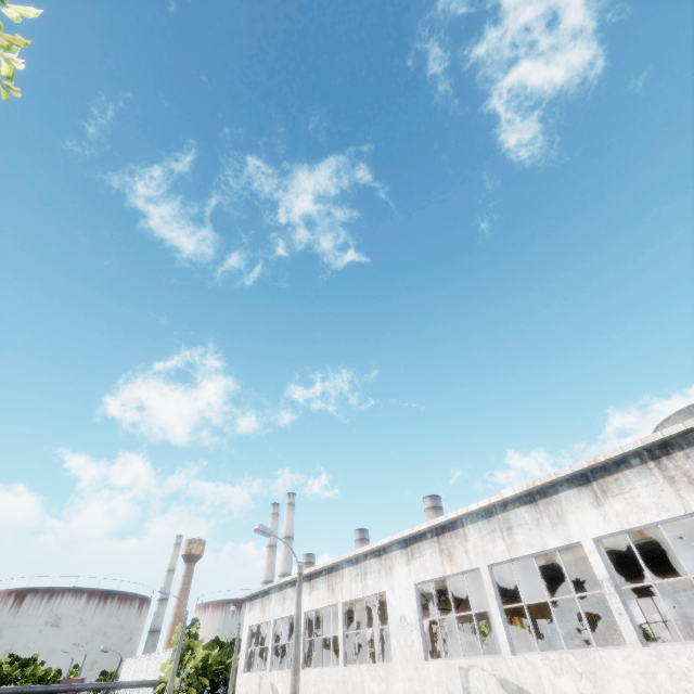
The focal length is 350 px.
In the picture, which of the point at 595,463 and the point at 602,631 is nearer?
the point at 595,463

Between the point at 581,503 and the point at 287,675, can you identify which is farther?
the point at 287,675

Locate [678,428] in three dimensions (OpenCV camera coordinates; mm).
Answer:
(9577, 2367, 10031)

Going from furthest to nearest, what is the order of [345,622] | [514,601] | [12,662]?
[12,662], [345,622], [514,601]

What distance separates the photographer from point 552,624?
17828 mm

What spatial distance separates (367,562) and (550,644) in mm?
25374

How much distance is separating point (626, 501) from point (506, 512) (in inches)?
161

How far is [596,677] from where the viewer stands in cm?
979

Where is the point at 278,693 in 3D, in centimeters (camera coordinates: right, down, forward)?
(-409, 2058, 2061)

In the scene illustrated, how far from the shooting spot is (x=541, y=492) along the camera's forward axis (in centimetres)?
1281

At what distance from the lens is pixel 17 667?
68.9 m

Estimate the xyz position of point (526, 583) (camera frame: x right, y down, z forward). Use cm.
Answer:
(1469, 1940, 2841)

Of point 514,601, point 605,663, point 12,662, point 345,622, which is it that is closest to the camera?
point 605,663

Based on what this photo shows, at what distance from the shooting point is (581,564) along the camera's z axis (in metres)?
24.0

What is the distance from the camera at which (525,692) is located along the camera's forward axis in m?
11.0

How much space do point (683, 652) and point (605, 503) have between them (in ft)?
11.7

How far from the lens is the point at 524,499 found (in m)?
13.2

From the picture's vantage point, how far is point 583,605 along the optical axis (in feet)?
65.5

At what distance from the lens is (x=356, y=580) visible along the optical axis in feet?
61.8

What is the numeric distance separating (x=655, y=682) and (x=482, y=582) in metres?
7.75

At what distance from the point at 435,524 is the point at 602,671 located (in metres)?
6.76

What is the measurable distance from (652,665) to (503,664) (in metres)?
4.52

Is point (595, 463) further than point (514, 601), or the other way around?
point (514, 601)
